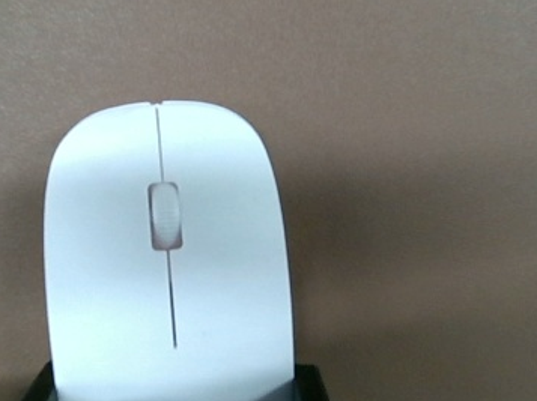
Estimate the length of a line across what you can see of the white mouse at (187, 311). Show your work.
Physical span ≈ 5.7 cm
Edges: (48, 323), (290, 303)
Span in pixels = √((290 − 48)² + (323 − 303)²) = 243 px
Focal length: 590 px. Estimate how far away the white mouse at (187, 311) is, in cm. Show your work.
Depth = focal length × physical span / span in pixels = 590 × 5.7 / 243 = 13.8 cm
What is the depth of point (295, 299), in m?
0.163
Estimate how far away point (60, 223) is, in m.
0.137
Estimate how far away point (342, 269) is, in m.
0.164
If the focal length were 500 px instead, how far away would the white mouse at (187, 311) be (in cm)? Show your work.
Depth = focal length × physical span / span in pixels = 500 × 5.7 / 243 = 11.7 cm
